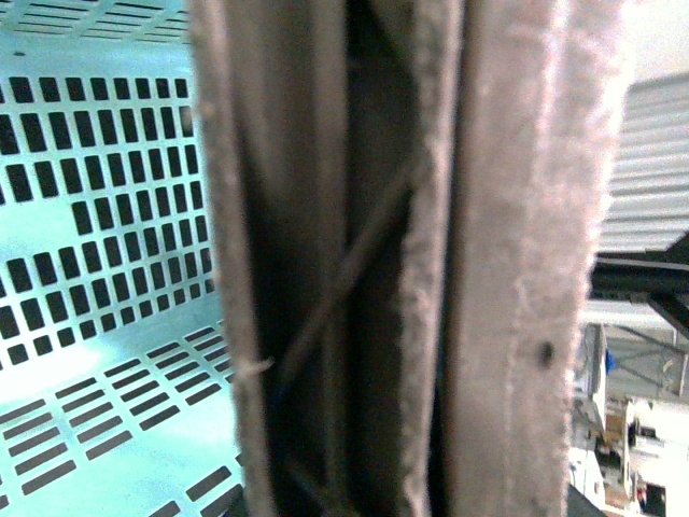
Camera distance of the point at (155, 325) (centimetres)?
6.2 cm.
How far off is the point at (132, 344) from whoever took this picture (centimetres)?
6.0 cm.
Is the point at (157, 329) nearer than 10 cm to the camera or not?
Yes.
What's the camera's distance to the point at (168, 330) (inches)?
2.5 in.
